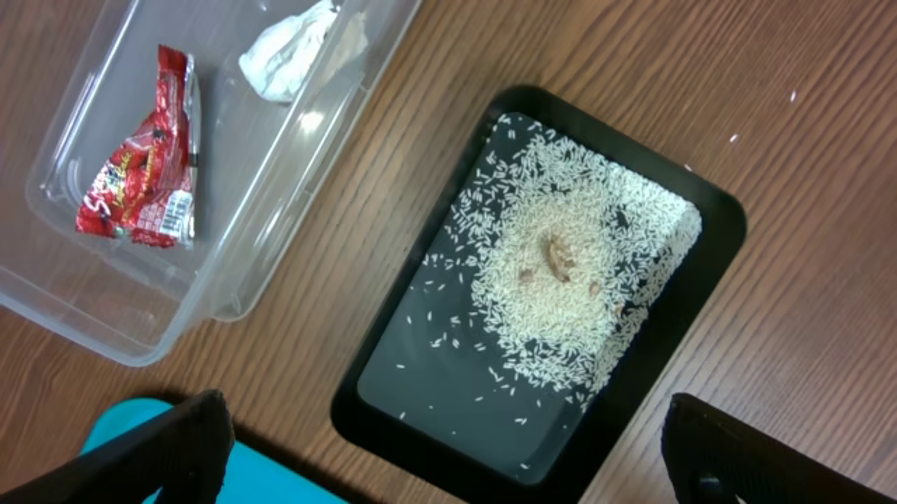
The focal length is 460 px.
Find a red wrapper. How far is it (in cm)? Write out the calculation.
Position in the image: (138, 198)
Endpoints: (131, 238), (168, 47)
Size in pixels = √((168 − 131)² + (238 − 47)²) = 195 px
Real size ≈ 13.0 cm
Distance = focal length × real size / size in pixels = 460 × 13.0 / 195 = 30.7 cm
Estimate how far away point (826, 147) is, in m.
0.320
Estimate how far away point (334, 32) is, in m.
0.230
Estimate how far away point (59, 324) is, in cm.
24.3
